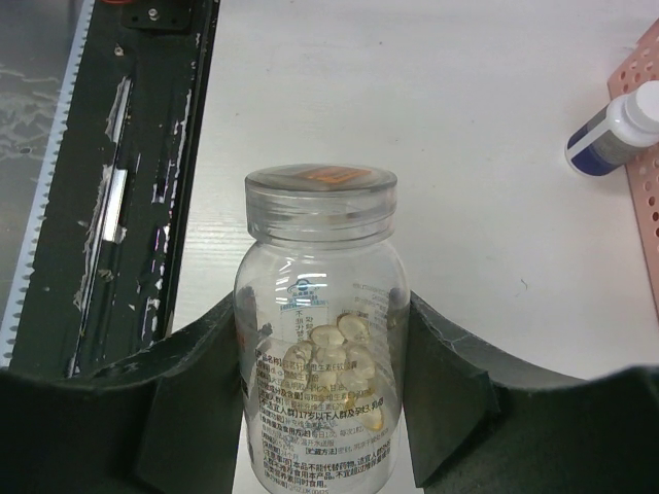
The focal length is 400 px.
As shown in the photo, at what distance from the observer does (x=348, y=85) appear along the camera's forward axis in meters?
0.405

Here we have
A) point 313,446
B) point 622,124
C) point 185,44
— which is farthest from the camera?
point 185,44

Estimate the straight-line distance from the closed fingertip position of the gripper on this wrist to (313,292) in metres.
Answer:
0.059

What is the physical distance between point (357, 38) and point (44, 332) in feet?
1.325

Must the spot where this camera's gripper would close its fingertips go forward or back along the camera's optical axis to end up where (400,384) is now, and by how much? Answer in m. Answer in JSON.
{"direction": "back", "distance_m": 0.038}

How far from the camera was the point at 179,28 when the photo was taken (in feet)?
1.333

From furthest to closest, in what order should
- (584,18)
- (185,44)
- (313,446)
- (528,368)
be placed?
(584,18)
(185,44)
(313,446)
(528,368)

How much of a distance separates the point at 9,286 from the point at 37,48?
24.4 centimetres

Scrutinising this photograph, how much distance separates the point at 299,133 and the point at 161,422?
35.4cm

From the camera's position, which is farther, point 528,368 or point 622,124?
point 622,124

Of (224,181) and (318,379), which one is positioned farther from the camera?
(224,181)

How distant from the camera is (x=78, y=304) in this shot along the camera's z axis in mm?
335

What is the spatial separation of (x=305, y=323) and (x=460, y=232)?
304mm

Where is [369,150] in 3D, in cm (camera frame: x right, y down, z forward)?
(3.8, -9.4, 38.6)

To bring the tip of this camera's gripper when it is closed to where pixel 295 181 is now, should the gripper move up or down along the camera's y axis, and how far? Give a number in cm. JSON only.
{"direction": "up", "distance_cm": 3.3}

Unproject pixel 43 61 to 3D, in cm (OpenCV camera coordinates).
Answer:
(-28.6, -18.7, 39.9)

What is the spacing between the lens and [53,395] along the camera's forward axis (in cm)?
4.2

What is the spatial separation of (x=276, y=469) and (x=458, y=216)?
12.27 inches

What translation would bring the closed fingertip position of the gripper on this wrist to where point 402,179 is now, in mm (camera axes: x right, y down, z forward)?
(70, -82, 229)

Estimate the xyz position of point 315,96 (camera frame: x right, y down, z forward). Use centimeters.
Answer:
(-1.4, -15.2, 40.1)

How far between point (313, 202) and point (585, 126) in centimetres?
38.5

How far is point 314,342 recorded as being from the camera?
0.093 metres

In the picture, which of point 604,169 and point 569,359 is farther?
point 604,169

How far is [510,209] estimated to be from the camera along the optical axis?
0.374 m

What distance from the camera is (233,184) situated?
1.224 ft

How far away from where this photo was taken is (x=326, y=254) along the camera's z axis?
92 millimetres

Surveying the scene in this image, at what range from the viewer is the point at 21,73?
39.3 cm
